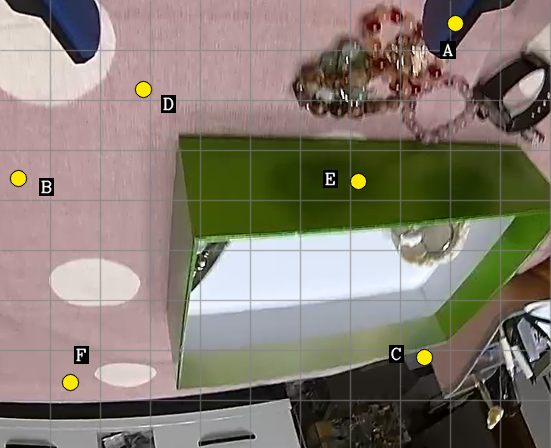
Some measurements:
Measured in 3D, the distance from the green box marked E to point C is 2.319 metres.
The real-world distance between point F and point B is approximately 0.334 metres.
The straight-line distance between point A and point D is 0.164 metres.
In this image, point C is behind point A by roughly 2.189 metres.
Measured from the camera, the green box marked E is 0.242 metres away.
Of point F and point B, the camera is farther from point F.
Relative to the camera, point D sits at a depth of 0.209 metres.
